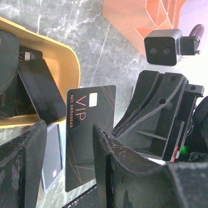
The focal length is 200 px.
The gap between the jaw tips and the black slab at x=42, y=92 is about 11 cm.
